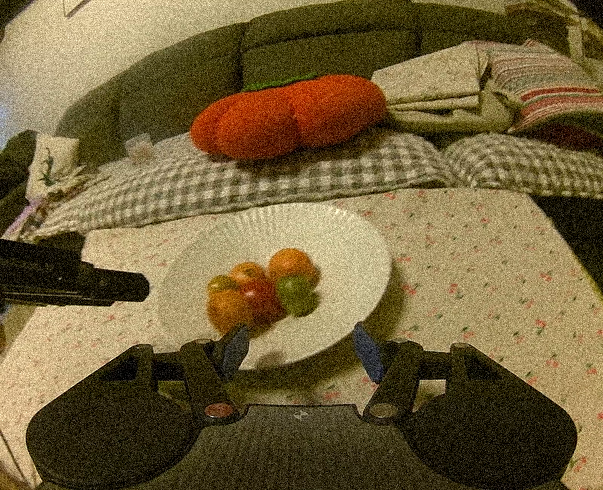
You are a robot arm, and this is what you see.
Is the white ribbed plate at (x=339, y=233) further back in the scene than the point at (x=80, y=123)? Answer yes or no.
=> No
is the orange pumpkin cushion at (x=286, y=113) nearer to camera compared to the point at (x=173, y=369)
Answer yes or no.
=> No
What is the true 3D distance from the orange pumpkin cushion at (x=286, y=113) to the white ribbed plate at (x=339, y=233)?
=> They're about 8.3 inches apart.
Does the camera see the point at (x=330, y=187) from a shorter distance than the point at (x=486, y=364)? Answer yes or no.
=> No
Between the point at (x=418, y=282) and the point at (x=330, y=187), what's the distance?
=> 7.6 inches or so.
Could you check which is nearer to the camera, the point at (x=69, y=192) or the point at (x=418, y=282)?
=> The closer one is the point at (x=418, y=282).
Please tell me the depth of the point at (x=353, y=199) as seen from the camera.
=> It's roughly 14.5 inches from the lens.
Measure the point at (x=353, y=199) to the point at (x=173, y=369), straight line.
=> I'd say 12.9 inches.
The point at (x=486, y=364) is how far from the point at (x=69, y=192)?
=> The distance is about 44.7 inches.
